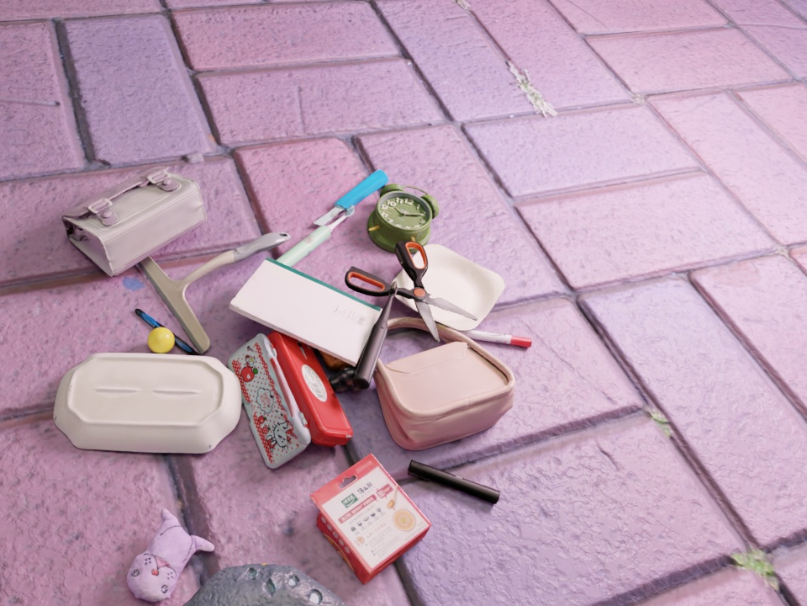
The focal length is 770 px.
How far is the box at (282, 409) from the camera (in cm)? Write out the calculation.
Edges: (260, 333), (303, 450)
Real span across the view ≈ 18.4 cm
Apparent span = sqrt((303 - 260)^2 + (450 - 333)^2) = 125 px
Depth = focal length * real span / apparent span = 770 * 18.4 / 125 = 113.3 cm
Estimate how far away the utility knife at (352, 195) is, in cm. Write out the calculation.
Edges: (319, 226), (385, 172)
Real span across the view ≈ 15.8 cm
Apparent span = sqrt((385 - 319)^2 + (226 - 172)^2) = 85 px
Depth = focal length * real span / apparent span = 770 * 15.8 / 85 = 143.1 cm
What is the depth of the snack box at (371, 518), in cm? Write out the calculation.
Edges: (338, 474), (401, 555)
Real span across the view ≈ 13.6 cm
Apparent span = sqrt((401 - 338)^2 + (555 - 474)^2) = 103 px
Depth = focal length * real span / apparent span = 770 * 13.6 / 103 = 101.7 cm
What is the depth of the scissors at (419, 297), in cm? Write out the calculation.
Edges: (345, 275), (476, 318)
Real span across the view ≈ 22.6 cm
Apparent span = sqrt((476 - 345)^2 + (318 - 275)^2) = 138 px
Depth = focal length * real span / apparent span = 770 * 22.6 / 138 = 126.1 cm
